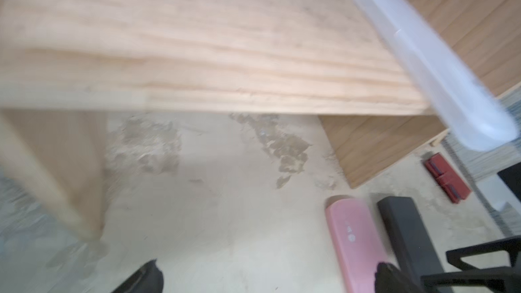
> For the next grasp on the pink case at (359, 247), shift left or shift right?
Right
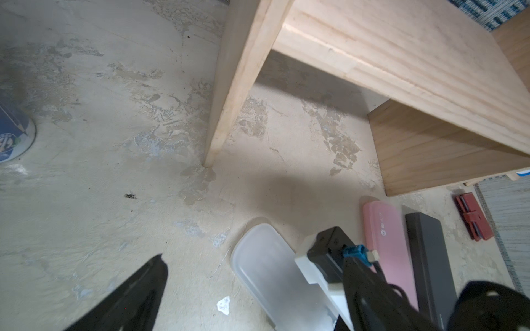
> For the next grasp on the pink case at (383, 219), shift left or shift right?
Right
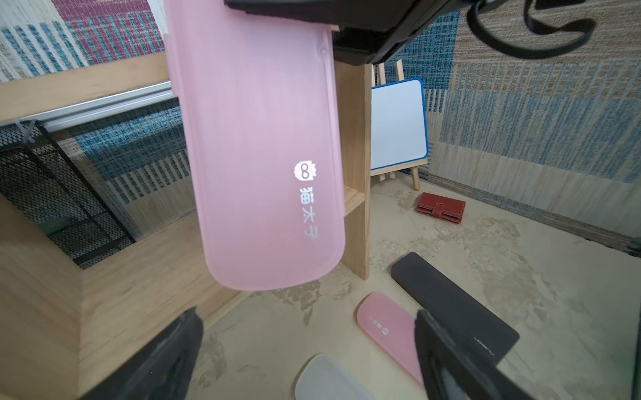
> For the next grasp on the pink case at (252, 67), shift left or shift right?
Left
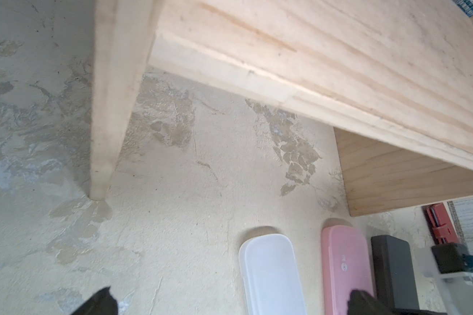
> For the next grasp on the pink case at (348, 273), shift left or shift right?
Right
